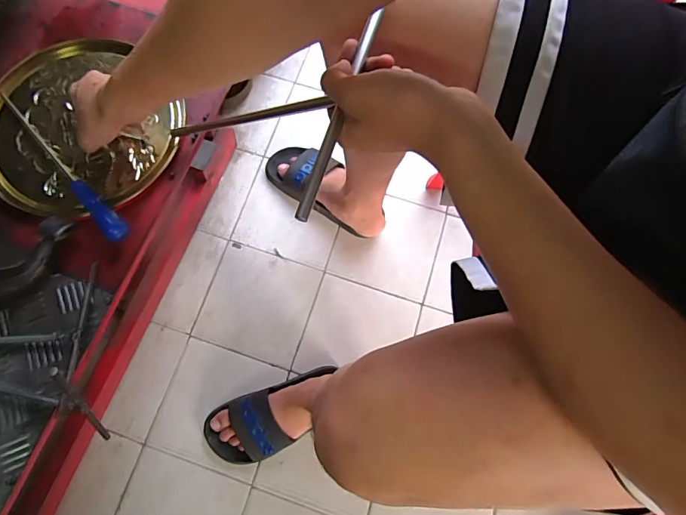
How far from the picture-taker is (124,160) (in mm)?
527

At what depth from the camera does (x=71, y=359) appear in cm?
44.2

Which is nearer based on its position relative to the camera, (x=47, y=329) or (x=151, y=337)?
(x=47, y=329)

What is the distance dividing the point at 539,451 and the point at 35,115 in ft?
2.150

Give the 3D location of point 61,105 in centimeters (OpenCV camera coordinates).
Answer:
(-37.6, -20.3, 54.6)

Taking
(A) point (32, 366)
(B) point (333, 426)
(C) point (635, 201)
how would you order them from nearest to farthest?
(B) point (333, 426) → (C) point (635, 201) → (A) point (32, 366)

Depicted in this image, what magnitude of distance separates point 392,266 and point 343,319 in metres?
0.143

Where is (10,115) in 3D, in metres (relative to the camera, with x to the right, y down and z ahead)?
(-0.439, -0.186, 0.533)

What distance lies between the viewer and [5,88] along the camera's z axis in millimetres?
542

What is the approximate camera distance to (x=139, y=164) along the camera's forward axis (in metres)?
0.528

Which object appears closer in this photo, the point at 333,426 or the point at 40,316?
the point at 333,426

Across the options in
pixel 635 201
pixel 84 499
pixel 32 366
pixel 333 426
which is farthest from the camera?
pixel 84 499

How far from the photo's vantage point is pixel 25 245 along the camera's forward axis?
1.604ft

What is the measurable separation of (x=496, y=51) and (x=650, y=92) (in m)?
0.130

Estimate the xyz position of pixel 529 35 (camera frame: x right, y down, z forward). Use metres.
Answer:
(0.153, -0.184, 0.380)

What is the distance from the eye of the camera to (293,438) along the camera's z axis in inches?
28.48

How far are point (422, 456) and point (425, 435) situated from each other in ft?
0.038

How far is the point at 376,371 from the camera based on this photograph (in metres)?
0.291

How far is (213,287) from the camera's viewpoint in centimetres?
82.1

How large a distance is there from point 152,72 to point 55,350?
0.320m

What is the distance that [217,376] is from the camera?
78.2 centimetres

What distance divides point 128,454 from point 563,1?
2.791ft
